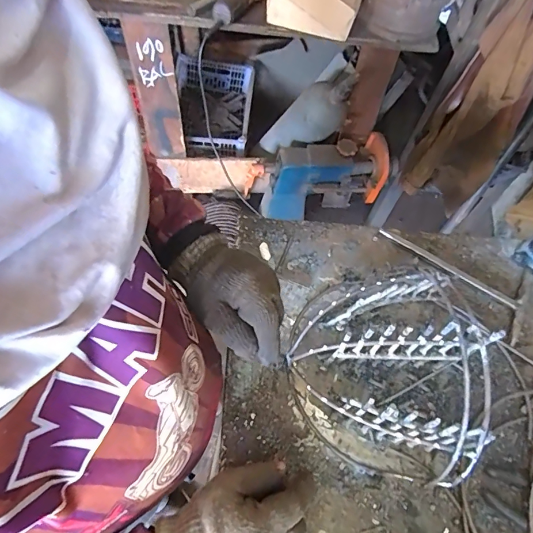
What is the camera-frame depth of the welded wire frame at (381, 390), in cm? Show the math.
Edge pixels: (404, 265), (404, 479)
Actual size parallel to the image plane ≈ 24.0 cm
Size in pixels = 479 − 265 = 214 px
Focal length ≈ 400 px
Distance = focal length × actual size / size in pixels = 400 × 24.0 / 214 = 44.9 cm
